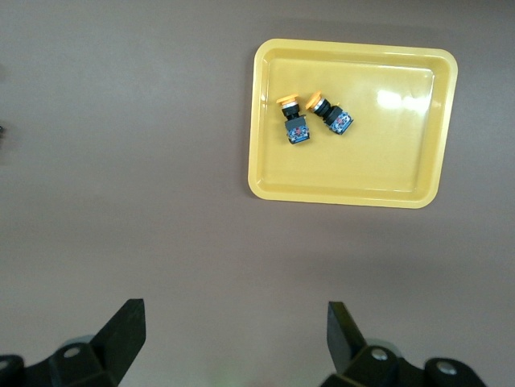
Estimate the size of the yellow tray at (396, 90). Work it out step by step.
Physical size ≈ 33.5 cm
Opposite edges: (251, 118), (447, 129)
Size in pixels = √((447 − 251)² + (129 − 118)²) = 196 px
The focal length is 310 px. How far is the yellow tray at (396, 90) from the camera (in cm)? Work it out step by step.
Depth = focal length × physical size ÷ size in pixels = 310 × 33.5 ÷ 196 = 53.0 cm
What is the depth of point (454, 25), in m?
0.514
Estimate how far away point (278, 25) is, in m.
0.517
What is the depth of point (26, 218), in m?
0.589
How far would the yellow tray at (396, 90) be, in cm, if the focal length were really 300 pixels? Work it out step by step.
Depth = focal length × physical size ÷ size in pixels = 300 × 33.5 ÷ 196 = 51.3 cm
